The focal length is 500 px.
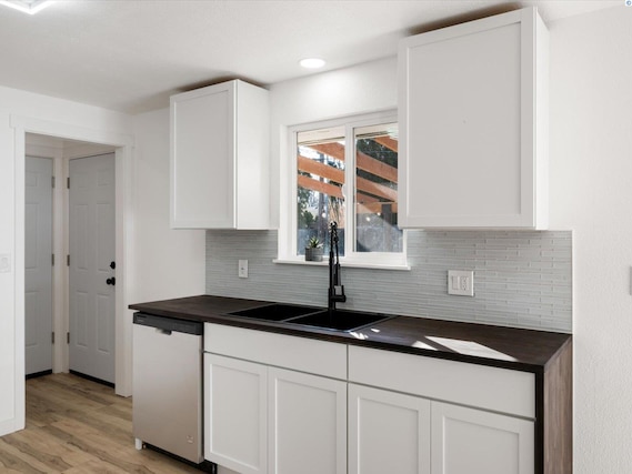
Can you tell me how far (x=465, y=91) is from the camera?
7.07 ft

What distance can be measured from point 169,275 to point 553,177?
2.71 meters

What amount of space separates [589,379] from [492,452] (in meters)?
0.66

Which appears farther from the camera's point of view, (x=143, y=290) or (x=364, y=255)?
(x=143, y=290)

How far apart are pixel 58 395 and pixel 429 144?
11.5 ft

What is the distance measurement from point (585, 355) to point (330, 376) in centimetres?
110

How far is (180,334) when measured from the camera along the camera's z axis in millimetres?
2761

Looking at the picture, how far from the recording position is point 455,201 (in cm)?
219

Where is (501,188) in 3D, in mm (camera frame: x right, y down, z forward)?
(767, -202, 2091)

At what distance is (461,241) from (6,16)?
7.59 ft

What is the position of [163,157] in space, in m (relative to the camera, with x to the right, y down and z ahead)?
(-1.16, -0.61, 3.77)

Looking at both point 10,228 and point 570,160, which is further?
point 10,228

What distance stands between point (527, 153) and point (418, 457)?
1284 millimetres

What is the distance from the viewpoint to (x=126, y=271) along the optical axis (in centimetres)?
390

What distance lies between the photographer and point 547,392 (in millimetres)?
1719

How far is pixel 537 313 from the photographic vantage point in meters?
2.28

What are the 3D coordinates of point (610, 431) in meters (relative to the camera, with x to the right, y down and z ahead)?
(1.23, 0.81, 2.13)

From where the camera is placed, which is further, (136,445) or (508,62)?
(136,445)

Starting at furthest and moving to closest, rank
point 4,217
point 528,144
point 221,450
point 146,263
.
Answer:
point 146,263 > point 4,217 > point 221,450 > point 528,144

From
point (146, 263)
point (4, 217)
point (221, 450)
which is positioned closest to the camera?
point (221, 450)

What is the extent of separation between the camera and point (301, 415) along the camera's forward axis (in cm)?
232

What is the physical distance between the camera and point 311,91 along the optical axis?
9.81 feet

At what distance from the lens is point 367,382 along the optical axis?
2.10 metres
